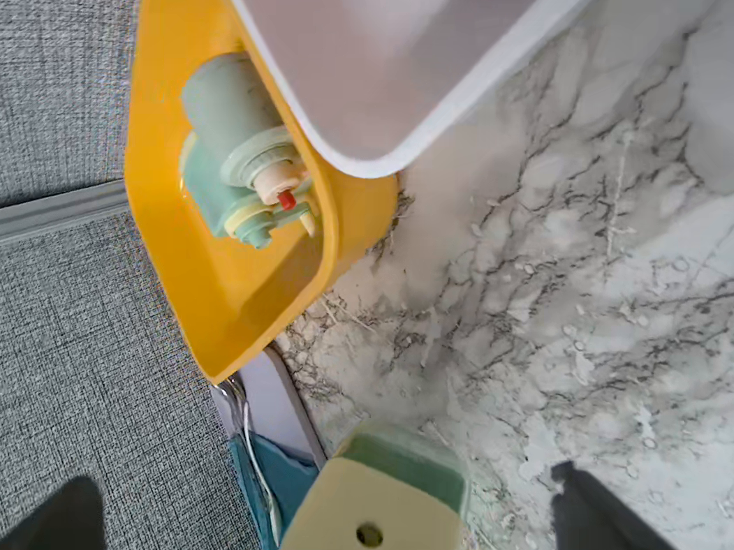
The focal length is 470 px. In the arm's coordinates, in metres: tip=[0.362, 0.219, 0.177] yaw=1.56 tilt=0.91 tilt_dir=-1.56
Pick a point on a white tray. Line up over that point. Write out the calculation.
White tray: at (387, 48)
Where the gripper would land: (666, 250)
Offset right in the image ≈ -0.146 m
Offset up in the image ≈ 0.059 m
Image right, in the arm's axes = (cos(yaw), sin(yaw)) = (cos(1.56), sin(1.56)) = (0.011, 1.000)
Image up, in the arm's axes = (-sin(yaw), cos(yaw)) = (-1.000, 0.011)
Move = offset right × image right + offset up × image up = -0.146 × (0.011, 1.000) + 0.059 × (-1.000, 0.011) = (-0.061, -0.145) m
Goal = tip + move = (0.362, 0.219) + (-0.061, -0.145) = (0.301, 0.074) m
Distance to move = √((-0.061)² + (-0.145)²) = 0.157 m
Lined up to begin with (within 0.02 m)? 0.157 ≥ 0.02, so no
